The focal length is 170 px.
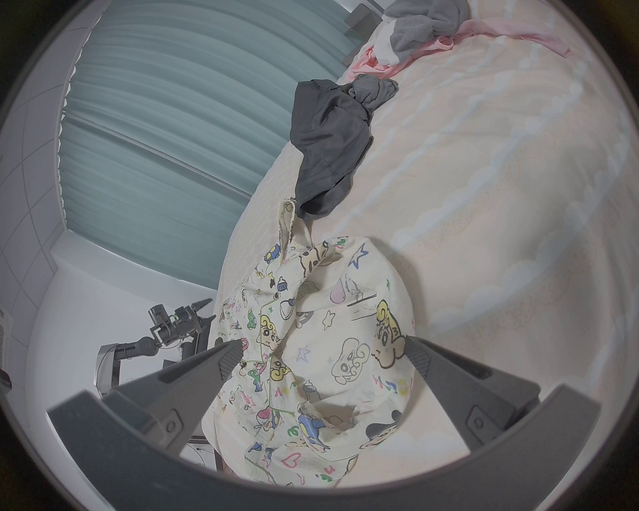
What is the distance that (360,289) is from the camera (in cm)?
14.5

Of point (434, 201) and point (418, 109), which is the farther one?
point (418, 109)

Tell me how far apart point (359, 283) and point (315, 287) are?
8.3 centimetres

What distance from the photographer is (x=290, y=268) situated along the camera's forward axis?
0.627 feet

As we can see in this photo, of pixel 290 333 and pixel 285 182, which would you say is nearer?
pixel 290 333

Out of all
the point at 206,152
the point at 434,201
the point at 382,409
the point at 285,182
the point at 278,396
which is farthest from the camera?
the point at 206,152

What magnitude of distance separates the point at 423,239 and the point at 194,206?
1.862 m

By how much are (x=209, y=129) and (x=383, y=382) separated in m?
1.620

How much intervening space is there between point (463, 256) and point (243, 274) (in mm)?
592

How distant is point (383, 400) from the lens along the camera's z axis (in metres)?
0.089

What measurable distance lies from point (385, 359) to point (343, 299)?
2.97 inches

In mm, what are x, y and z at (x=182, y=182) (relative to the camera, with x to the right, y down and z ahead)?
(-1211, -646, 1205)

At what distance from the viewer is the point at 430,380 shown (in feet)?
0.199

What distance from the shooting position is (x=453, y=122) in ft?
0.410

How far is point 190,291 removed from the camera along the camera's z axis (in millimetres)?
2073

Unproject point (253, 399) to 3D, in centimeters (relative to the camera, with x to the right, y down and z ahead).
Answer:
(-11.5, 25.1, 23.5)

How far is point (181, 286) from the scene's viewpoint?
2011mm

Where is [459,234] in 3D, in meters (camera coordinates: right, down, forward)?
(0.105, -0.016, 0.106)

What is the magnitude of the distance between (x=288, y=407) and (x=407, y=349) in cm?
15.5

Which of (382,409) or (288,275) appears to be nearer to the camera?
(382,409)

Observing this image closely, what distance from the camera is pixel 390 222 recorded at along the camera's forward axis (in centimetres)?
16.2

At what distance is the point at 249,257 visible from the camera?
1.885 feet

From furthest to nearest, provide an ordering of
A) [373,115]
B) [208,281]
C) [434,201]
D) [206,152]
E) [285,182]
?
[208,281] → [206,152] → [285,182] → [373,115] → [434,201]
